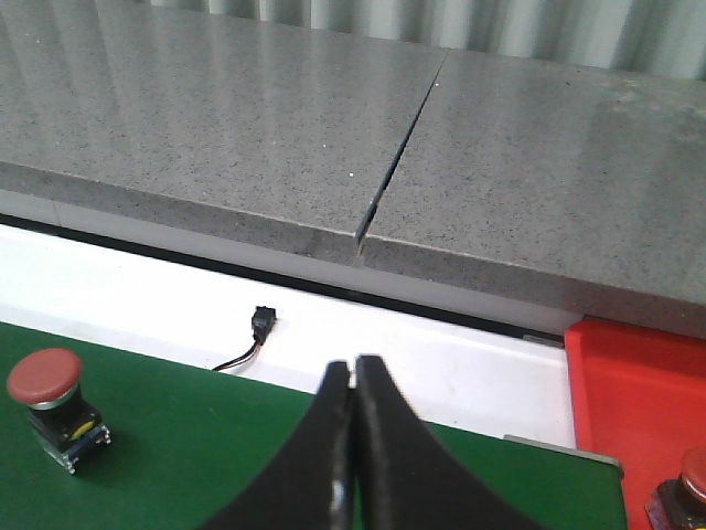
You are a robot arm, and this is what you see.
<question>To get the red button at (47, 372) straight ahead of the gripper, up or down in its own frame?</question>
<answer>In the gripper's frame, pointing straight at the red button at (47, 372) requires the gripper to move down.</answer>
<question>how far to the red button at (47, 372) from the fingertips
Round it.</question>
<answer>The red button at (47, 372) is located 10 inches from the end effector's fingertips.</answer>
